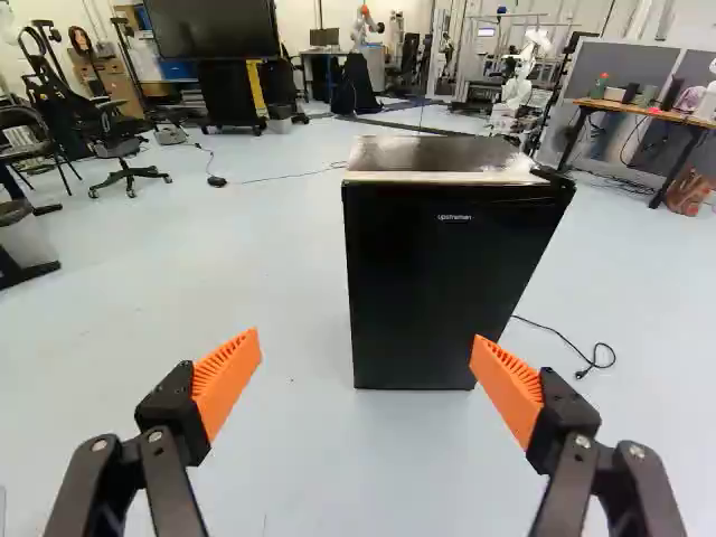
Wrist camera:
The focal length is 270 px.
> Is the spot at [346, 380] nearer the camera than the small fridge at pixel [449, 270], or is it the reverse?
It looks like the small fridge at pixel [449, 270] is nearer.
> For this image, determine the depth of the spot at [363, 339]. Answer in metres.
I'd estimate 0.818 m.
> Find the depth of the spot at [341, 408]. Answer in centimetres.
About 94.1 cm from the camera.
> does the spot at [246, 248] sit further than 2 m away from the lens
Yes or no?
No
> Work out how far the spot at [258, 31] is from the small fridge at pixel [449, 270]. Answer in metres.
About 3.669 m.
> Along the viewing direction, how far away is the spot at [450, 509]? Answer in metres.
It's 0.733 m away.
